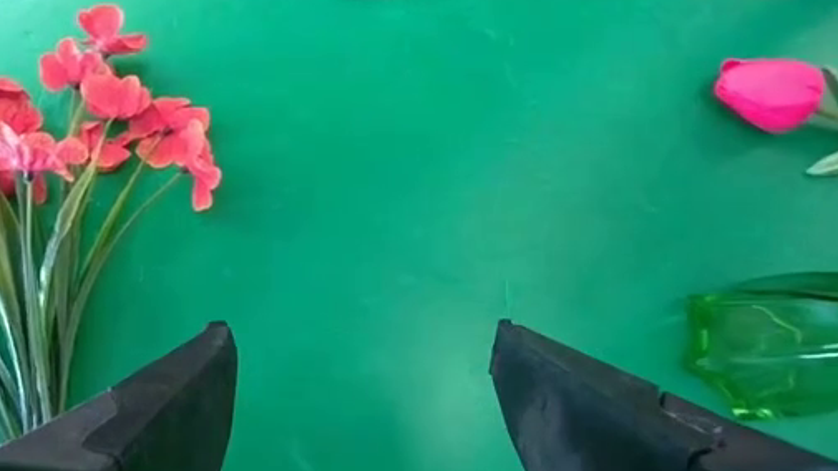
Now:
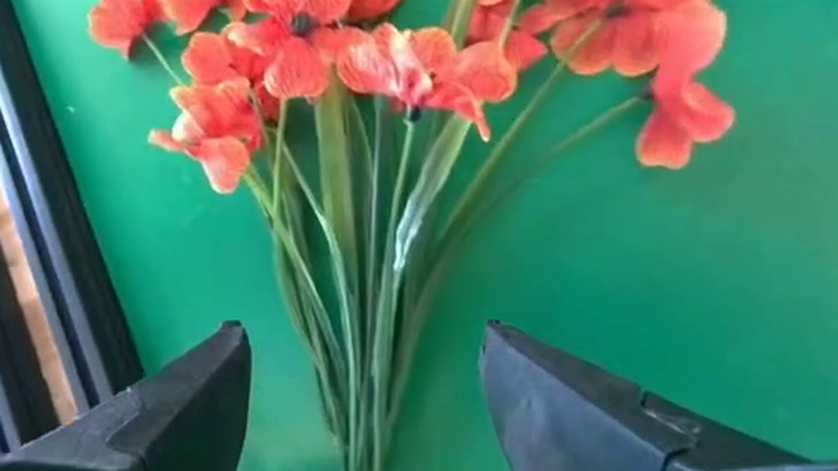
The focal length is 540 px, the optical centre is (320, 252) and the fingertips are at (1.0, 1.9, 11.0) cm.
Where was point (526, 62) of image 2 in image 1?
[119, 161]
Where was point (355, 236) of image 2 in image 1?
[14, 285]
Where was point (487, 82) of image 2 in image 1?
[71, 153]
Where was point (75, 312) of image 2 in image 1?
out of view
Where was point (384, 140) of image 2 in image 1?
[29, 217]
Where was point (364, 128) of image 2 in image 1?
[13, 213]
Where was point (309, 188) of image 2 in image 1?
out of view
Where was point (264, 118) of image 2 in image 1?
out of view
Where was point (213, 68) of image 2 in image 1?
out of view
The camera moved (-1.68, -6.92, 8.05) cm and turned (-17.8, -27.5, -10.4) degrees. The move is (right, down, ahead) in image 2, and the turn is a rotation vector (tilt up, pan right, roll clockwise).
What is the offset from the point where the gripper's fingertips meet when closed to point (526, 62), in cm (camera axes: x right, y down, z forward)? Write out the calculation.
Match in image 1: (119, 161)
Lens distortion: small
With the camera's turn undone = (119, 161) rotated by (17.8, 27.5, 10.4) degrees = (418, -34)
Shift in x = 418 - 526 = -108 px
Pixels from centre = 418 - 320 = 98 px
Depth = (focal length * move right - pixels from centre * move ahead) / shift = (540 * (-1.68) - 98 * 8.05) / (-108) = (-907.2 - 788.9) / (-108) = -1696.1 / (-108) = 15.7 cm
Right of the camera = (x - centre x) * depth / focal length = (526 - 320) * 15.7 / 540 = 6.0 cm
Down from the camera = (y - centre y) * depth / focal length = (62 - 252) * 15.7 / 540 = -5.5 cm
From the fingertips = (right, down, depth) - fingertips = (6.0, -5.5, 15.7) - (1.0, 1.9, 11.0) = (5.0, -7.4, 4.7) cm
If I closed now, would that point be between the fingertips? no
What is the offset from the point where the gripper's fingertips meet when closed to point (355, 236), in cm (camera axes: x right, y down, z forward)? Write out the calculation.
Match in image 1: (14, 285)
Lens distortion: small
With the camera's turn undone = (14, 285) rotated by (17.8, 27.5, 10.4) degrees = (310, 90)
Shift in y = 90 - 236 = -146 px
Pixels from centre = 90 - 252 = -162 px
Depth = (focal length * move down - pixels from centre * move ahead) / shift = (540 * (-6.92) - (-162) * 8.05) / (-146) = (-3736.8 - (-1304.1)) / (-146) = -2432.7 / (-146) = 16.7 cm
Right of the camera = (x - centre x) * depth / focal length = (355 - 320) * 16.7 / 540 = 1.1 cm
Down from the camera = (y - centre y) * depth / focal length = (236 - 252) * 16.7 / 540 = -0.5 cm
From the fingertips = (right, down, depth) - fingertips = (1.1, -0.5, 16.7) - (1.0, 1.9, 11.0) = (0.1, -2.4, 5.7) cm
If I closed now, would that point be between the fingertips? no
